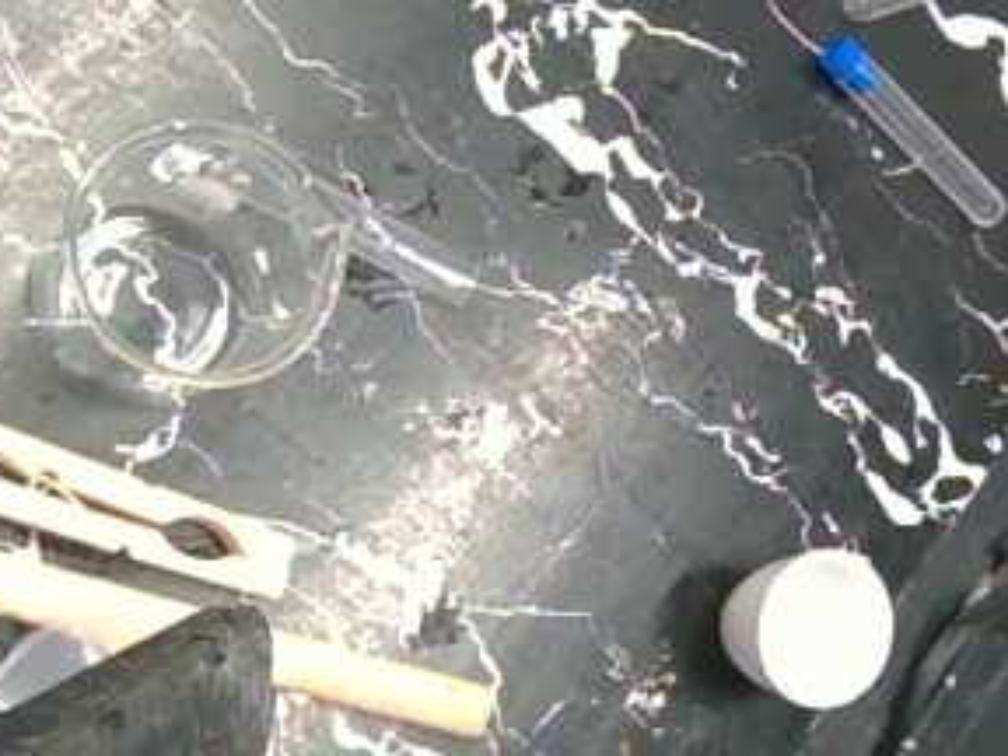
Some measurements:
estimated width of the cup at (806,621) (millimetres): 49
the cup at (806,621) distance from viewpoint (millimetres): 431
